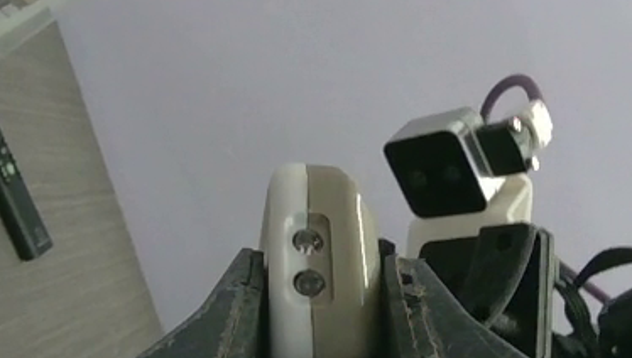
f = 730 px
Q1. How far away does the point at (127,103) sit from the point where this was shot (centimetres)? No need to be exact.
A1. ~86 centimetres

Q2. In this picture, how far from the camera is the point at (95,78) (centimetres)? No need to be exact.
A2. ~87 centimetres

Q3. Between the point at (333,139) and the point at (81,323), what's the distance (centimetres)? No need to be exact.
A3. ~35 centimetres

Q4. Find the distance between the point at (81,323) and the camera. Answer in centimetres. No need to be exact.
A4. ~64 centimetres

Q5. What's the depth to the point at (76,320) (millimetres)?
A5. ~636 millimetres

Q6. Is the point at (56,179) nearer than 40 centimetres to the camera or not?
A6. no

